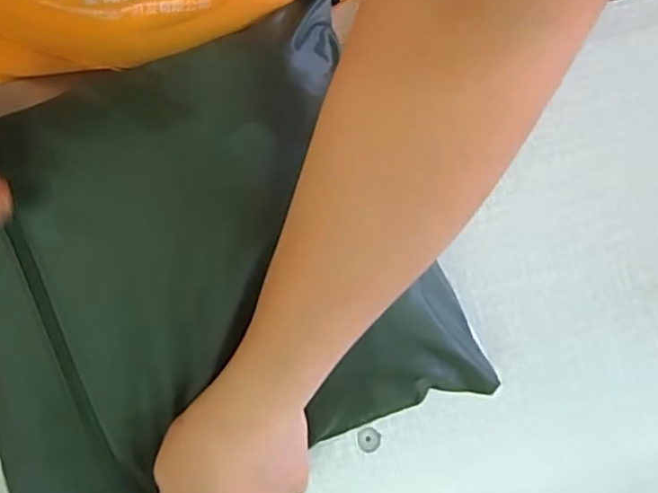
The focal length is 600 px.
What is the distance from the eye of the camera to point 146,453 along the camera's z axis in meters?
0.325

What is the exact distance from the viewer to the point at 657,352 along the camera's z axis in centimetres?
41.2

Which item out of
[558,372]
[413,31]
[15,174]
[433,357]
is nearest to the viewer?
[413,31]

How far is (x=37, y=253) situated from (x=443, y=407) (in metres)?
0.258

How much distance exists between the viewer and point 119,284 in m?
0.317

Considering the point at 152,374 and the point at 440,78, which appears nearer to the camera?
the point at 440,78

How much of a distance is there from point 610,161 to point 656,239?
57 mm

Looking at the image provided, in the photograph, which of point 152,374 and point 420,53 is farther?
point 152,374

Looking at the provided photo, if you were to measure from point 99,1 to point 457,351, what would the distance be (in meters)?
0.270

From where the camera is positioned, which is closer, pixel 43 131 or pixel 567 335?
pixel 43 131

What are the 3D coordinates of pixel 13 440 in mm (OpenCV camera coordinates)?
(-171, 106, 313)

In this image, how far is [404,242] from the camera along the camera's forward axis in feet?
0.771

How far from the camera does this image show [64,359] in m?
0.308

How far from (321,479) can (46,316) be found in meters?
0.189

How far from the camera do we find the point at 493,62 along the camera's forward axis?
19.8 centimetres

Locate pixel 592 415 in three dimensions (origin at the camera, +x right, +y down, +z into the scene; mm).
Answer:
(163, 105, 404)

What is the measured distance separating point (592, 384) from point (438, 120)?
10.42 inches

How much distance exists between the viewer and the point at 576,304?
40.8 cm

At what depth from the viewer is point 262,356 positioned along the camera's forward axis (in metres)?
0.273

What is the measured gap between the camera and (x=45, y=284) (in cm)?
30.5

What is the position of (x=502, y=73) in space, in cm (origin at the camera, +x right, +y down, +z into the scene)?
(5.5, -5.6, 19.9)

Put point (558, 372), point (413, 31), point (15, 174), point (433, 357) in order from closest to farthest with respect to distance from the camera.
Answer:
point (413, 31) → point (15, 174) → point (433, 357) → point (558, 372)
